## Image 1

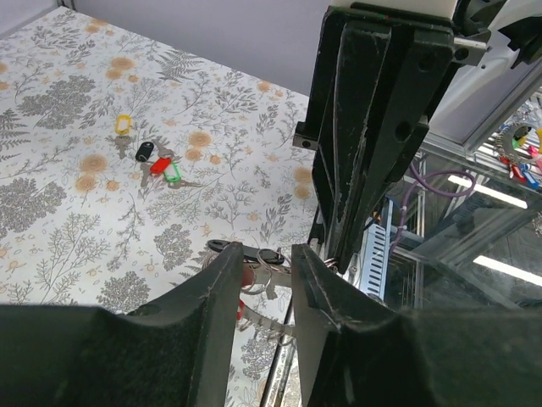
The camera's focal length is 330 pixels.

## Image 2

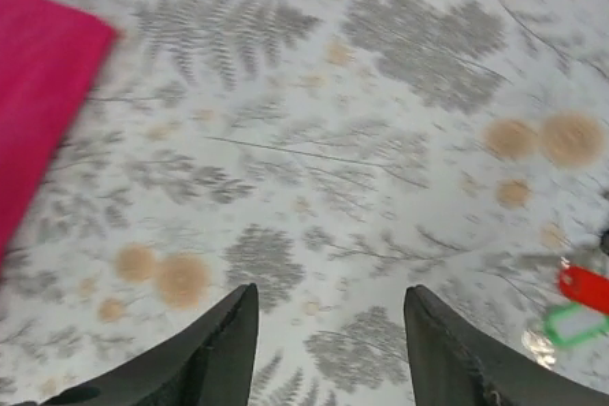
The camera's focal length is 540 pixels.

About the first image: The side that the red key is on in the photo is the left.
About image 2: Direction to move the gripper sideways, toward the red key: right.
